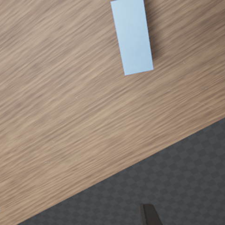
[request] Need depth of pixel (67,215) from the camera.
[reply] 179.0cm.
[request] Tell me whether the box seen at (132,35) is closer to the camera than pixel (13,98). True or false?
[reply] True.
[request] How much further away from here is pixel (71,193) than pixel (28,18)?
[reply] 15.5cm.
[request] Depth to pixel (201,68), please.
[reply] 44.4cm.
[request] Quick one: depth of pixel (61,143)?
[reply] 51.3cm.
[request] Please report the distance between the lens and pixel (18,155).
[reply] 52.7cm.
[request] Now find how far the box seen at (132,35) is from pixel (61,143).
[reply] 26.7cm.
